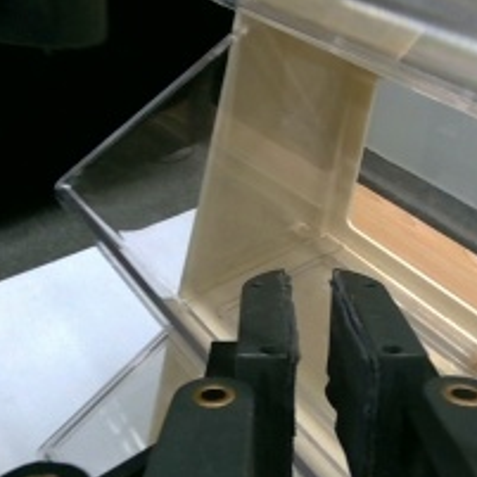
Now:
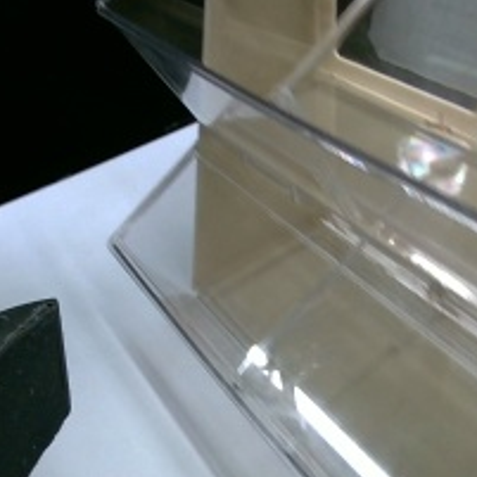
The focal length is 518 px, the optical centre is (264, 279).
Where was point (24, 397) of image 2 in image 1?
on the gripper
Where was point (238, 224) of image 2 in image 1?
hidden
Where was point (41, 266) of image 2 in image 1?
out of view
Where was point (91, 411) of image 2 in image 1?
out of view
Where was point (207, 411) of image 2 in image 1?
out of view
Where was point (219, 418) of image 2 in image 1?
out of view
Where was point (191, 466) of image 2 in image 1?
out of view
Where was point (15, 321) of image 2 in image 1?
on the gripper
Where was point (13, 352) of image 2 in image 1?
on the gripper
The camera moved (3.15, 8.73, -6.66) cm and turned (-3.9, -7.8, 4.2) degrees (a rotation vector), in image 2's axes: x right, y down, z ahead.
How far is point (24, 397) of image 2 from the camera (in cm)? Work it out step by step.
Same point in image 1: it moves with the camera, so can't triangulate
Depth by eye ≈ 7.7 cm
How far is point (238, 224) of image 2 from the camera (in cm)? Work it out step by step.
Same point in image 1: hidden, so can't triangulate
Depth by eye ≈ 36.3 cm
